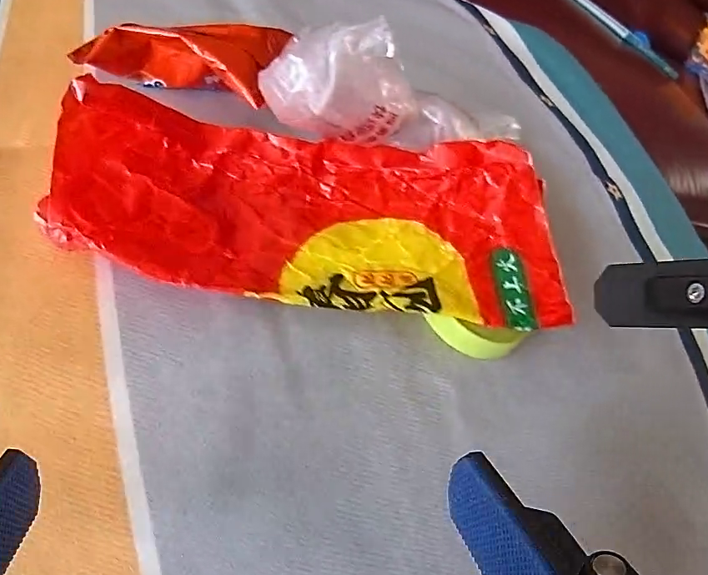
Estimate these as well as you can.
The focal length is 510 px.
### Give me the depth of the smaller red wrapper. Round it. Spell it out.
Twenty centimetres

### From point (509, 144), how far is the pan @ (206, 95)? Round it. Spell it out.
Not in frame

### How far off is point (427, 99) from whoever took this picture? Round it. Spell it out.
Twenty-one centimetres

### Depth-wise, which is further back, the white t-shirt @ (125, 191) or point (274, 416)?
Not found

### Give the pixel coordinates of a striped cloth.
(257, 525)

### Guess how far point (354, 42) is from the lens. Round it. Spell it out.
Sixteen centimetres

